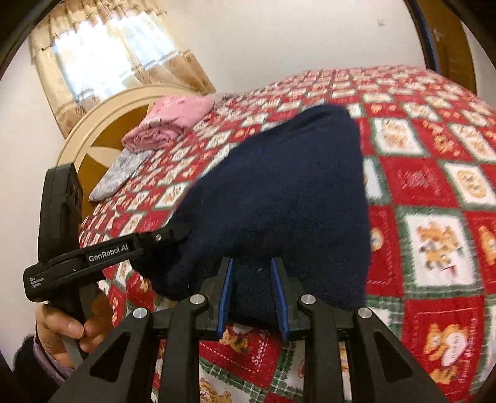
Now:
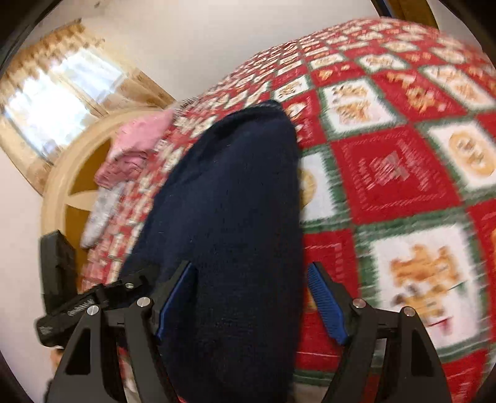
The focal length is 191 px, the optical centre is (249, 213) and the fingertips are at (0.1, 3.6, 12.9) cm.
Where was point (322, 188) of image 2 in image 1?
[372, 180]
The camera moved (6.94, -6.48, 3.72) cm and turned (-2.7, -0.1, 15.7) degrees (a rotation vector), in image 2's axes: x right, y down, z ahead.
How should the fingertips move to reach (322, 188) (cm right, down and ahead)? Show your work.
In image 1: (372, 180)
Lens distortion: too large to triangulate
Depth: about 15.0 cm
Right of the camera: about 6.0 cm
Down from the camera: about -2.1 cm
Offset = (right, down, depth) - fingertips = (6.0, -2.1, 15.0) - (0.1, 3.6, 12.9) = (5.9, -5.7, 2.1) cm
Between the fingers? no
